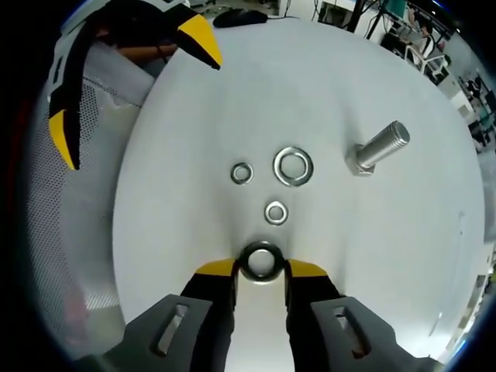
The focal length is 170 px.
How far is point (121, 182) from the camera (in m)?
0.139
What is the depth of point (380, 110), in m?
0.152
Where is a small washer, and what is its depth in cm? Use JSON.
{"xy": [276, 204], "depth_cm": 13.0}
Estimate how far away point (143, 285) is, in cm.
11.7
